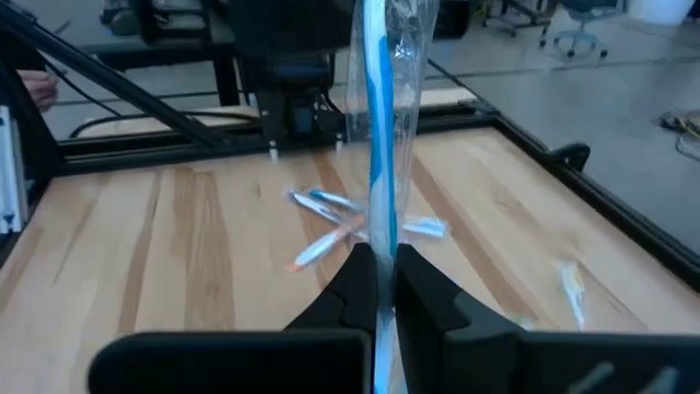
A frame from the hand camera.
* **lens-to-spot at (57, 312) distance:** 33.4 cm
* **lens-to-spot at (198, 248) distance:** 40.5 cm
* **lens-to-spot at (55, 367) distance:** 29.6 cm
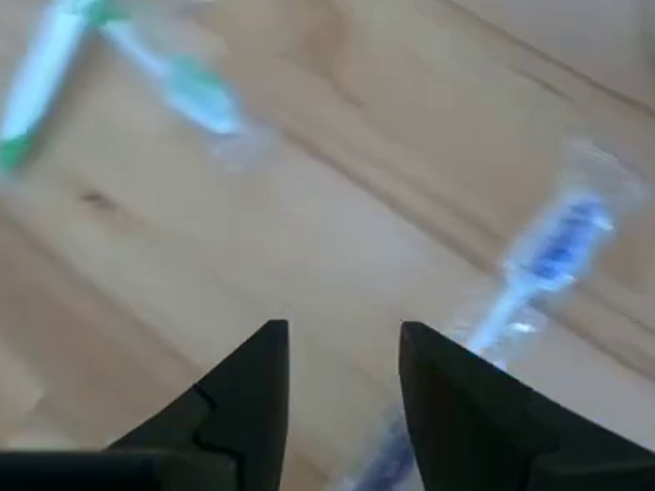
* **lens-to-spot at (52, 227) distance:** 18.2 cm
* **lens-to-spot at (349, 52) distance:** 18.7 cm
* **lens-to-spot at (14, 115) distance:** 18.2 cm
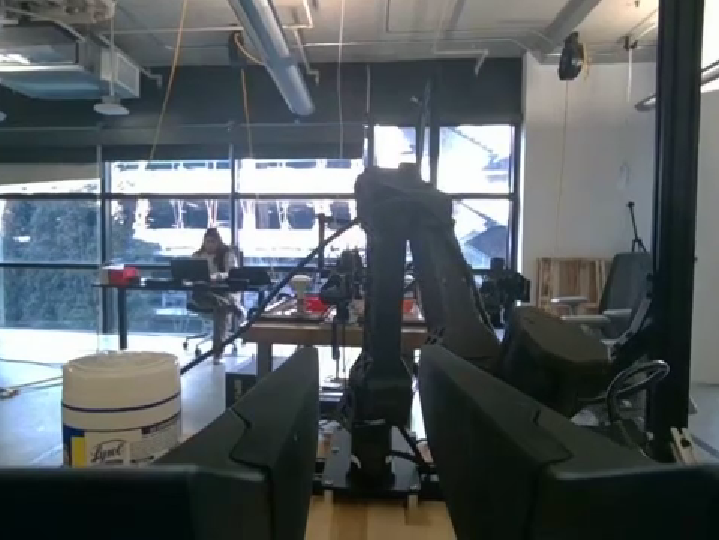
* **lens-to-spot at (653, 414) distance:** 60.7 cm
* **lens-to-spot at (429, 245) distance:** 49.4 cm
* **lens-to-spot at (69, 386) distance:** 41.4 cm
